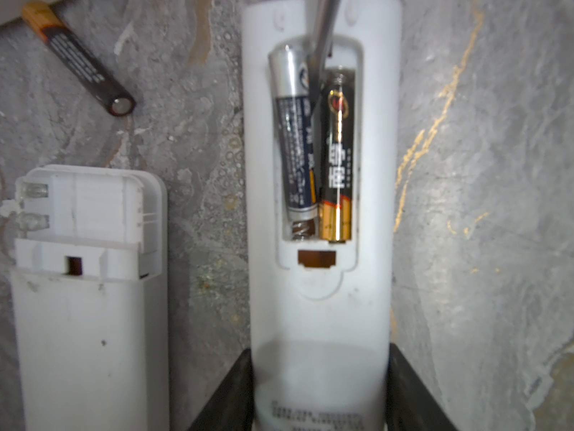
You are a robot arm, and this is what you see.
Q: In gripper-forward terms, how far away is the loose battery near (81, 59) from the tips?
A: Approximately 40 mm
Q: For the loose battery near (81, 59), what's the left/right correction for the gripper?
A: 82 mm to the left
Q: For the TCP to reach the white remote control near (320, 298), what translation is needed in the TCP frame?
A: 2 mm to the right; 34 mm up; 4 mm back
Q: For the gripper to line up with the loose battery near (81, 59), what vertical move in the gripper's own frame is needed?
A: 98 mm up
